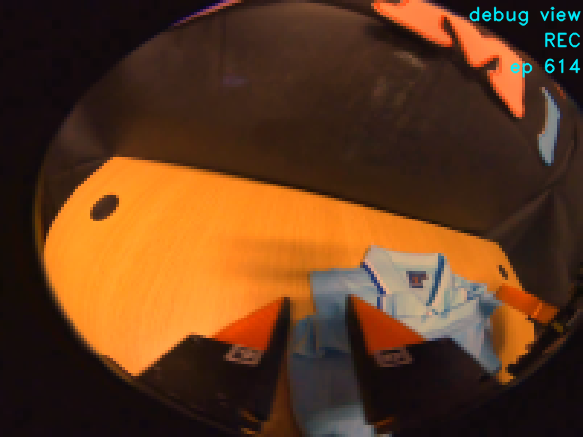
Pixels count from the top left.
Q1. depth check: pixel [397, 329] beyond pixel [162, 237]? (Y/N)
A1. N

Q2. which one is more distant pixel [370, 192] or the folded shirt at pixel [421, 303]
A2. pixel [370, 192]

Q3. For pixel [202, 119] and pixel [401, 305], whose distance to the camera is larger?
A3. pixel [202, 119]

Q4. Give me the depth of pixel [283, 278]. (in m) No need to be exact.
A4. around 0.18 meters

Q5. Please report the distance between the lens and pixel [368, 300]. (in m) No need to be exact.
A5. around 0.16 meters

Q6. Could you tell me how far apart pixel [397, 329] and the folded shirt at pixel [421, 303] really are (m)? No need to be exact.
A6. around 0.12 meters

